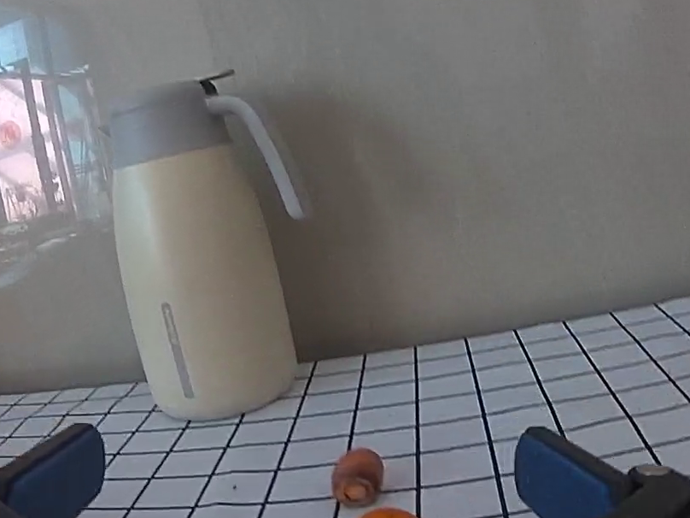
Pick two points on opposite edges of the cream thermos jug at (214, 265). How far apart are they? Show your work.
Actual size ≈ 26.8 cm
Edges: (192, 81), (233, 414)
Apparent size = √((233 - 192)² + (414 - 81)²) = 336 px
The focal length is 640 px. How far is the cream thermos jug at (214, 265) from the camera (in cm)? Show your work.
Distance = focal length · actual size / apparent size = 640 · 26.8 / 336 = 51.0 cm
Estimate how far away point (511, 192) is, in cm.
57.0
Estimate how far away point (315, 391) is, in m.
0.536
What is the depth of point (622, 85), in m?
0.529
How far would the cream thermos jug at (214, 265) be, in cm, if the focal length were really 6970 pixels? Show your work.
Distance = focal length · actual size / apparent size = 6970 · 26.8 / 336 = 555.9 cm
